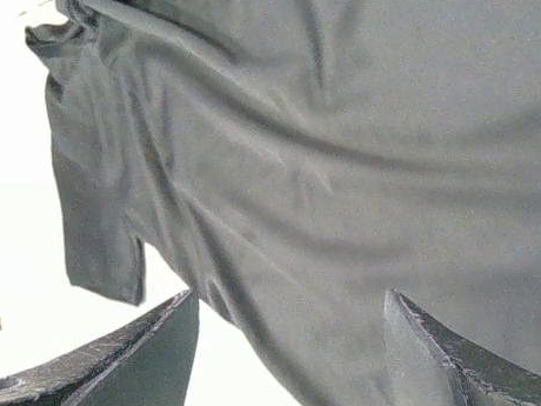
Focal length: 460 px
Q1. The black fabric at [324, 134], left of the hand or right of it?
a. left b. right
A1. b

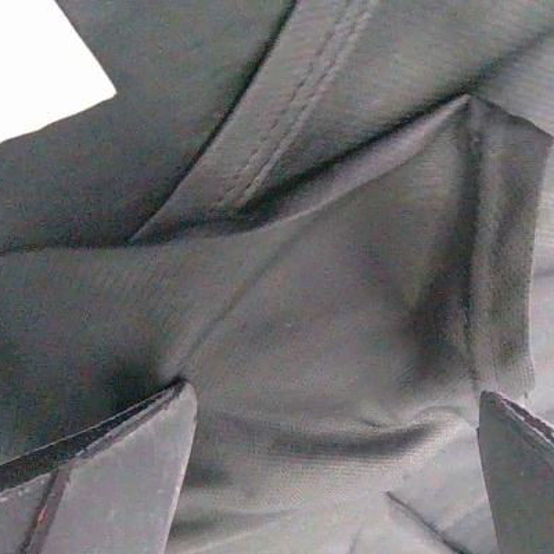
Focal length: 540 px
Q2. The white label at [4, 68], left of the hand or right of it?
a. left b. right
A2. a

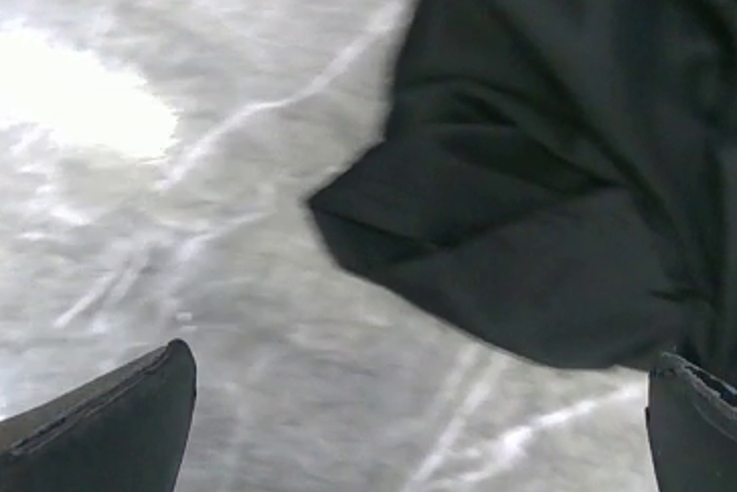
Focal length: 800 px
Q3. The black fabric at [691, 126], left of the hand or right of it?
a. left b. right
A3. b

